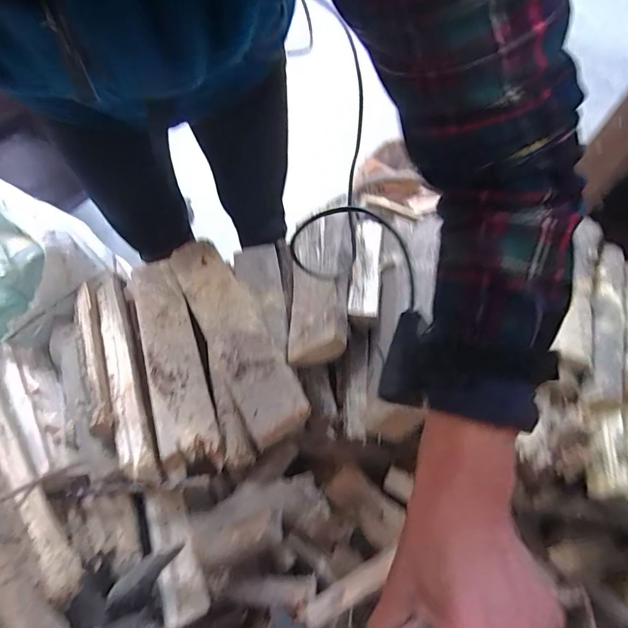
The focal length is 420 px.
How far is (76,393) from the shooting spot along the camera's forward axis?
0.494 meters

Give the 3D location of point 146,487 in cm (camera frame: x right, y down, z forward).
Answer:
(-17.2, 17.8, 42.9)

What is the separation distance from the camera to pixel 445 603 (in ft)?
0.670

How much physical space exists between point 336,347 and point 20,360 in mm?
398

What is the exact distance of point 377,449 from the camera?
0.507 m

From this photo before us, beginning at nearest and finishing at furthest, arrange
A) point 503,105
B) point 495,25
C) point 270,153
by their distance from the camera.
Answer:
point 495,25 → point 503,105 → point 270,153

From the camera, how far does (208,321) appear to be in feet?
1.584

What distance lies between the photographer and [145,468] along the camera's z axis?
422mm

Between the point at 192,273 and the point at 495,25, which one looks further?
the point at 192,273

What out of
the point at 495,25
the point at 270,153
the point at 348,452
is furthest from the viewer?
the point at 270,153

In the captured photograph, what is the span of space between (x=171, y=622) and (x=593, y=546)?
0.440m

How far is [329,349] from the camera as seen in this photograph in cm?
45.0

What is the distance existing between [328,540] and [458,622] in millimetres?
291

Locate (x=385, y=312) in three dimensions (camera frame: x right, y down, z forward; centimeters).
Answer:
(8.7, -0.2, 51.1)

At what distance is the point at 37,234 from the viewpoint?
0.552 metres

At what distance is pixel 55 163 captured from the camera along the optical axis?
3.988ft

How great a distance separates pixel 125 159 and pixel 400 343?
1.836ft

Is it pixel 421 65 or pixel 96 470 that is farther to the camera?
pixel 96 470

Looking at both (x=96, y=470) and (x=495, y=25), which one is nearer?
(x=495, y=25)

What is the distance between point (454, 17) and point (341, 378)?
393 millimetres

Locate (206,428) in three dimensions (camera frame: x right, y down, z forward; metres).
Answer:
(-0.113, 0.120, 0.440)

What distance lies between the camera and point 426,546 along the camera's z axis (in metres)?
0.225

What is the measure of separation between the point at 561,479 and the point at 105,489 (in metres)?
0.483
